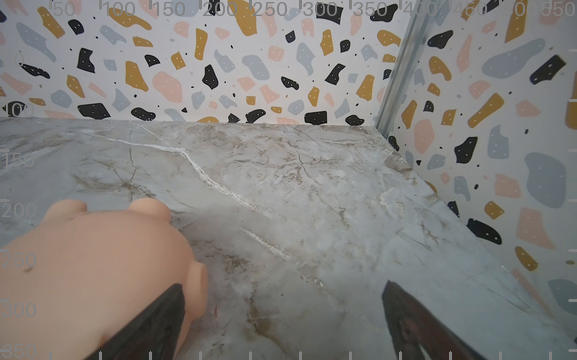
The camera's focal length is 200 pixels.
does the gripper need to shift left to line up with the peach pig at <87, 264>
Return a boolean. true
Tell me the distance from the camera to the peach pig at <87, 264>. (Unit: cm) 9.7
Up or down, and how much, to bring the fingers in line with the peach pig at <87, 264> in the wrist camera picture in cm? up: 1.0
